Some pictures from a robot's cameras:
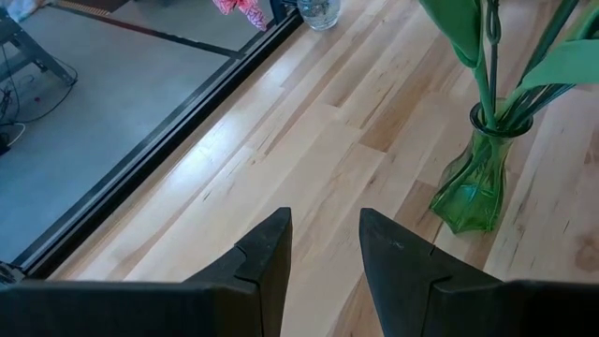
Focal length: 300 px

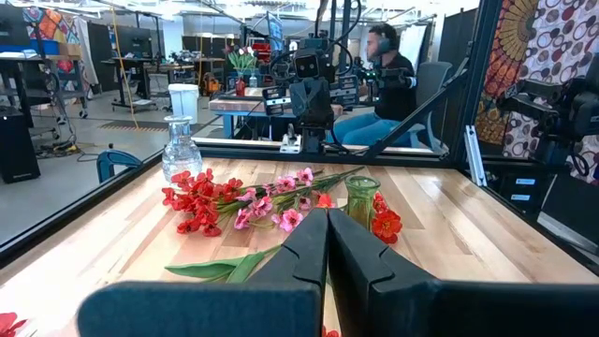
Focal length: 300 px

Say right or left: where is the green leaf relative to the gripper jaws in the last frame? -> Left.
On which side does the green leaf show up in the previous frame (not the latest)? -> Right.
